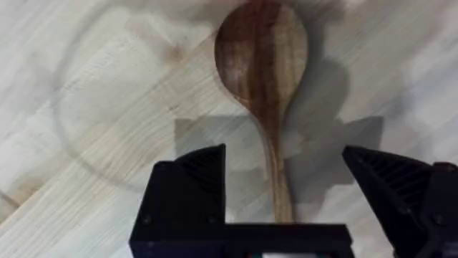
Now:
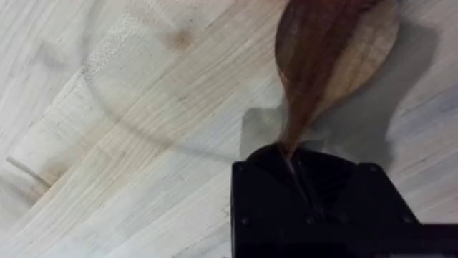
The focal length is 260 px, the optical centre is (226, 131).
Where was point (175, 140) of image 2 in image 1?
[164, 149]
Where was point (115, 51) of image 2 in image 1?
[111, 62]
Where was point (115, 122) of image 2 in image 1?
[103, 132]
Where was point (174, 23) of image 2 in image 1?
[171, 39]
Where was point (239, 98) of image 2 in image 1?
[226, 107]
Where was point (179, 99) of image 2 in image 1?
[170, 109]
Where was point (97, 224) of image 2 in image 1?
[70, 247]
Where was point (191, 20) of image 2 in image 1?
[185, 37]
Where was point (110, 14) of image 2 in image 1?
[109, 28]
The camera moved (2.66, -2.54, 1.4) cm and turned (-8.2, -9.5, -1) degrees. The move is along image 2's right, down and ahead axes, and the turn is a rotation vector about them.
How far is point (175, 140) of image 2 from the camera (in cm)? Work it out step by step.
In image 1: (164, 149)
Lens distortion: small
Corrected for the turn = (164, 149) rotated by (8.2, 9.5, 1) degrees = (208, 111)
Disparity in x = 208 - 175 = 33 px
Pixels from centre = 208 - 226 = -18 px
Depth = (focal length · move right - pixels from centre · move ahead) / disparity = (260 · 2.66 - (-18) · 1.4) / 33 = (691.6 - (-25.2)) / 33 = 716.8 / 33 = 21.7 cm
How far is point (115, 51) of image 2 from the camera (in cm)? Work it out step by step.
In image 1: (111, 62)
Lens distortion: small
Corrected for the turn = (111, 62) rotated by (8.2, 9.5, 1) degrees = (157, 24)
Disparity in x = 157 - 115 = 42 px
Pixels from centre = 157 - 226 = -69 px
Depth = (focal length · move right - pixels from centre · move ahead) / disparity = (260 · 2.66 - (-69) · 1.4) / 42 = (691.6 - (-96.6)) / 42 = 788.2 / 42 = 18.8 cm
